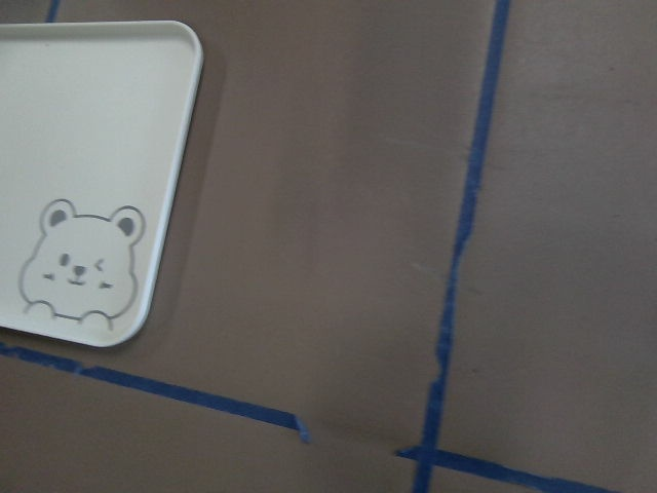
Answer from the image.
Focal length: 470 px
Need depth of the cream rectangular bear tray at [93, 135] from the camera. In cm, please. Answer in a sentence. The camera is separated from the cream rectangular bear tray at [93, 135] by 40.6 cm.
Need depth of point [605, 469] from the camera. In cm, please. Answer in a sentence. The camera is separated from point [605, 469] by 27.7 cm.
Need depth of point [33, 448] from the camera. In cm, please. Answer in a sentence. The camera is separated from point [33, 448] by 36.4 cm.
